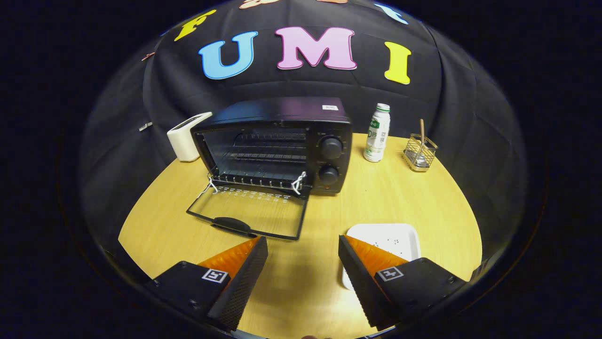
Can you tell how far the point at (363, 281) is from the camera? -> 70 millimetres
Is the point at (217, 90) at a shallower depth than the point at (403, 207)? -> no
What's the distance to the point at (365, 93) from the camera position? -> 595 millimetres
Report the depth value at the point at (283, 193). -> 355 millimetres
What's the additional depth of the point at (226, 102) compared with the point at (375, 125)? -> 231 millimetres
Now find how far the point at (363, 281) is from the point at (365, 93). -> 783 millimetres
